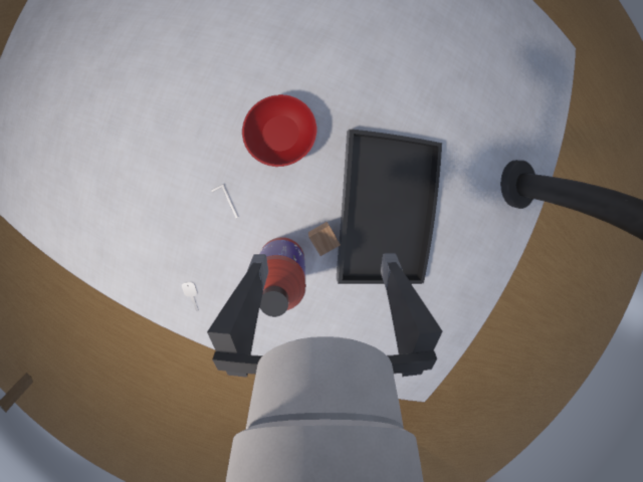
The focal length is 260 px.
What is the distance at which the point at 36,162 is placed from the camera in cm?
29.4

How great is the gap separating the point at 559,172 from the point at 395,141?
162.8cm

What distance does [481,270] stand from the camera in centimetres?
42.7

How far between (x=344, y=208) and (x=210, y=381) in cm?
145.9

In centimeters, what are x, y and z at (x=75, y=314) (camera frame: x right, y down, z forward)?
(-160.1, 48.1, 113.3)

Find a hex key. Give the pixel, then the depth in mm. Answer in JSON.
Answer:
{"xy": [228, 199], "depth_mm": 356}

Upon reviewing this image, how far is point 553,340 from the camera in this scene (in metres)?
1.536

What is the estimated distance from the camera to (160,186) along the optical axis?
13.55 inches

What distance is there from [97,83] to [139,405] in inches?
81.93

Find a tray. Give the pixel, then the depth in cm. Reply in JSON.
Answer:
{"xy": [387, 205], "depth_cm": 37.8}

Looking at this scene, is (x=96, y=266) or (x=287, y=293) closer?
(x=287, y=293)

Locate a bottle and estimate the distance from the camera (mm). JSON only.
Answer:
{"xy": [283, 276], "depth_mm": 276}

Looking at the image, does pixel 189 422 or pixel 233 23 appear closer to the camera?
pixel 233 23

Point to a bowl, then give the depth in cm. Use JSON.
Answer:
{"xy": [278, 131], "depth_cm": 33.7}

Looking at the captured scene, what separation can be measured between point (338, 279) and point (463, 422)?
231.8cm

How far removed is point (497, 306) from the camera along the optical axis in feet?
4.378

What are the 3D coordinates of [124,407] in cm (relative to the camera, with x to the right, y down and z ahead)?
(-155.7, 131.1, 136.1)

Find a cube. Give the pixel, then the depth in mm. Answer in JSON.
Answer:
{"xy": [324, 239], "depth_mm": 354}

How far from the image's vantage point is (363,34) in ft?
1.011

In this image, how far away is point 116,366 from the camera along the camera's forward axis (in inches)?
49.16

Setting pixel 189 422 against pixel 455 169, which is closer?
pixel 455 169

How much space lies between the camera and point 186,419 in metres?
1.400
